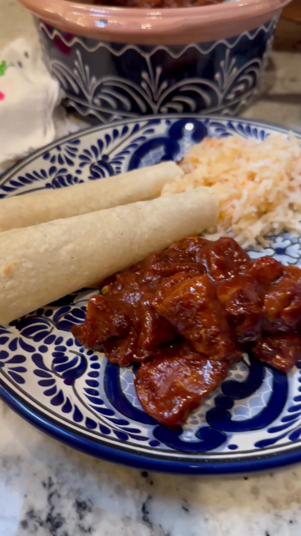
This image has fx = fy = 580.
[INFO] depth reading for the chunk of pork in red sauce located at column 177, row 385: 308 millimetres.
[INFO] true distance the chunk of pork in red sauce located at column 177, row 385 to pixel column 199, row 208: 139 millimetres.
[INFO] deeper object, pixel column 41, row 448 vs pixel column 199, row 208: Pixel column 199, row 208.
